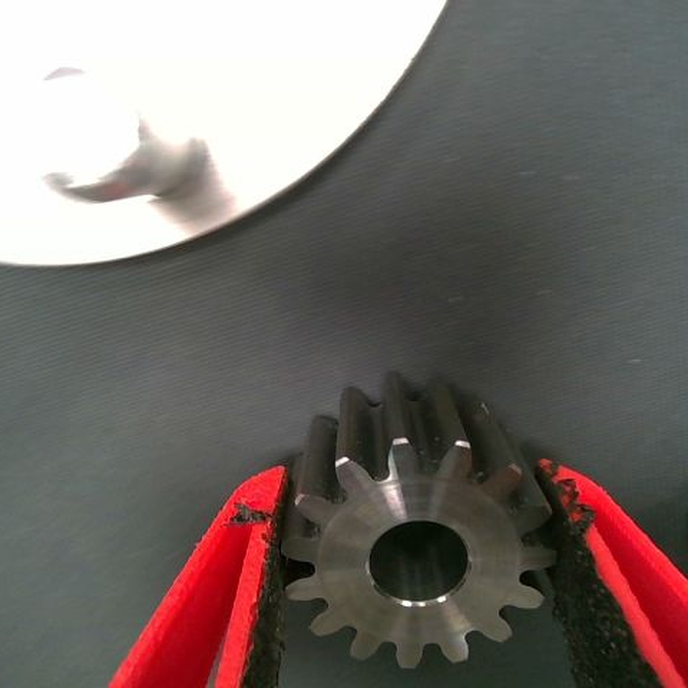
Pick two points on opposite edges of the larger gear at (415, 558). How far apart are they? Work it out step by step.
Real size ~ 4.2 cm
Opposite edges: (396, 655), (448, 391)
Size in the image = sqrt((448 - 396)**2 + (655 - 391)**2) = 269 px
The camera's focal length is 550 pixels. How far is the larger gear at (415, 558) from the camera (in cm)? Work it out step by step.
Depth = focal length * real size / size in the image = 550 * 4.2 / 269 = 8.6 cm
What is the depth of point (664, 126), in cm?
9.6
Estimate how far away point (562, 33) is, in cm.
9.1
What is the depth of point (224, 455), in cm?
10.7
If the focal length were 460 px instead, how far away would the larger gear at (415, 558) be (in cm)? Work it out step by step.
Depth = focal length * real size / size in the image = 460 * 4.2 / 269 = 7.2 cm
